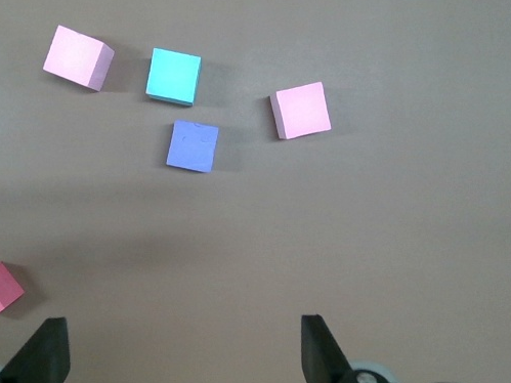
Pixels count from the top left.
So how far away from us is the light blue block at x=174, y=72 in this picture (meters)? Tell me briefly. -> 0.503m from the camera.
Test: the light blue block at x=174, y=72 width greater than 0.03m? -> Yes.
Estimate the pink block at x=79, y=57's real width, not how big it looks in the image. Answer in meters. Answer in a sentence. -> It measures about 0.077m.
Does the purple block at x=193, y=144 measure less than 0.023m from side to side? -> No.
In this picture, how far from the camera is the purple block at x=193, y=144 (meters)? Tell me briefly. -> 0.511m from the camera.
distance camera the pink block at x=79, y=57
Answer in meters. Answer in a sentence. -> The depth is 0.499m.
